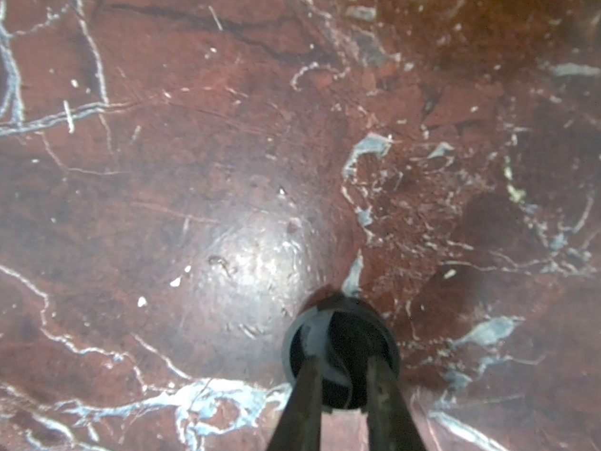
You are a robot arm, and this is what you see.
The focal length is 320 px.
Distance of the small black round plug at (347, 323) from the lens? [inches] 4
